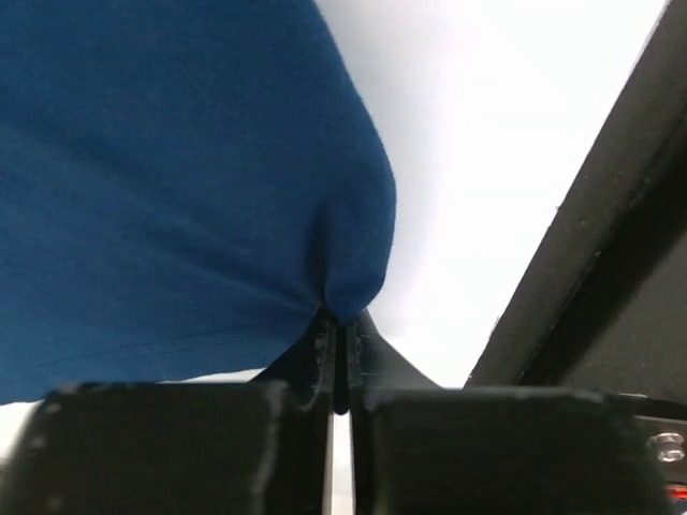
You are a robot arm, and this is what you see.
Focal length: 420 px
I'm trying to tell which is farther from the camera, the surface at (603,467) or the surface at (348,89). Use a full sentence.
Depth comparison of the surface at (603,467) and the surface at (348,89): the farther is the surface at (348,89).
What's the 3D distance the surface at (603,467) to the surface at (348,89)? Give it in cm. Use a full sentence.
Between the surface at (603,467) and the surface at (348,89), the distance is 8.6cm.
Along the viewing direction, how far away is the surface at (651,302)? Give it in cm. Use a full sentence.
Measured from the camera, the surface at (651,302) is 14.2cm away.
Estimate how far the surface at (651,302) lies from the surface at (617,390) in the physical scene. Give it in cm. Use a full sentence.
The surface at (617,390) and the surface at (651,302) are 5.1cm apart.
